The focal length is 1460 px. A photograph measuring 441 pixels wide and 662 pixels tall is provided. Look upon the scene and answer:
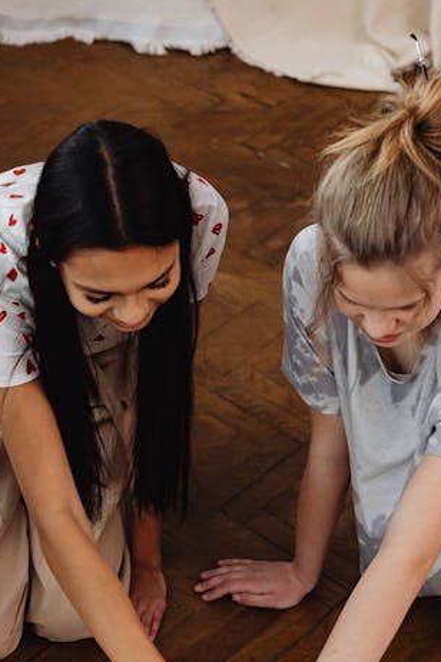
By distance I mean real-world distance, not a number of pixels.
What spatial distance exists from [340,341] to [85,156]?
0.37 metres

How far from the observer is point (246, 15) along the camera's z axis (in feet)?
9.26

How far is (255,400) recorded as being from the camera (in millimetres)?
2027

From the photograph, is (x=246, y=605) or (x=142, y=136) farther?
(x=246, y=605)

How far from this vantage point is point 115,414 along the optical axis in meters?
1.61

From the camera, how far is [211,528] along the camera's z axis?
1.82 m

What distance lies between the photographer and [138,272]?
1305mm

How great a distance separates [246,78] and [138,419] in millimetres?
1340

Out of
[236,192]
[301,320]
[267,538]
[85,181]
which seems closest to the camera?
[85,181]

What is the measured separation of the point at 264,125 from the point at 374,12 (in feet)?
1.16

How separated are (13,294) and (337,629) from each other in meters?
0.45

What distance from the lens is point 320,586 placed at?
1.74 meters

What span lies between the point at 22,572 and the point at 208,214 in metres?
0.46

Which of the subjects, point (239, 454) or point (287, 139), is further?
point (287, 139)

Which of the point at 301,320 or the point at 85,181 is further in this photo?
the point at 301,320

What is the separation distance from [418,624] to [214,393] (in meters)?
0.49

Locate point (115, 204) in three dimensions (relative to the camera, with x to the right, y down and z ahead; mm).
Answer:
(-92, -109, 1278)

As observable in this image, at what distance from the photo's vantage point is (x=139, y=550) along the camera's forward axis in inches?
66.8

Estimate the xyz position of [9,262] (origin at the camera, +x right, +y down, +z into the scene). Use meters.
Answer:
(-0.21, -0.07, 1.42)

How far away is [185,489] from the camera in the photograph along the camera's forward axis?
168 centimetres

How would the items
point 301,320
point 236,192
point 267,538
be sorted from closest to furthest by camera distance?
point 301,320
point 267,538
point 236,192

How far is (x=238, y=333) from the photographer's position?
7.02 ft

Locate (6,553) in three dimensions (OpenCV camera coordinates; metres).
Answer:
(-0.24, 0.25, 1.59)
